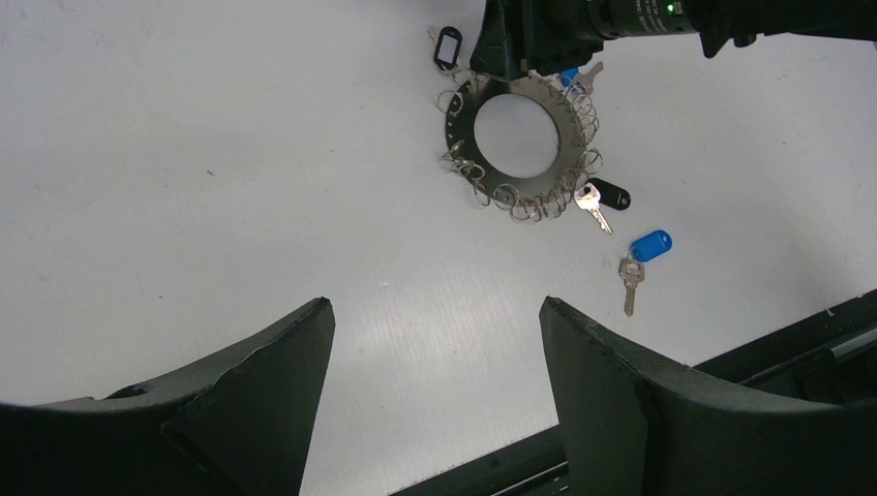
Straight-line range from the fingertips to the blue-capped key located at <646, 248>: 33.0 cm.
